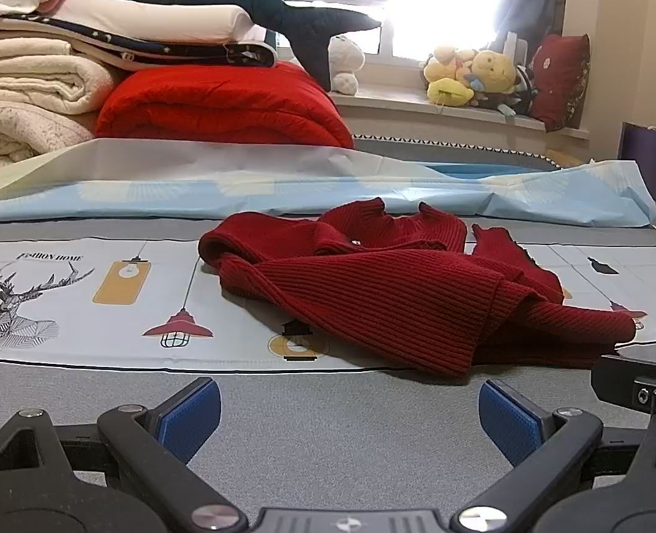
Q: Is the small dark red ribbed sweater at pixel 396,293 more in the foreground than the red quilt at pixel 223,109?
A: yes
Q: The pale blue sheet at pixel 274,184 — depth? Round it. Reply in plain English.
A: The range from the camera to the pale blue sheet at pixel 274,184 is 93cm.
Q: Tell me: the surface at 220,432 or the surface at 438,361, which is nearer the camera? Reply in plain English.
A: Of the surface at 220,432 and the surface at 438,361, the lower depth value goes to the surface at 220,432.
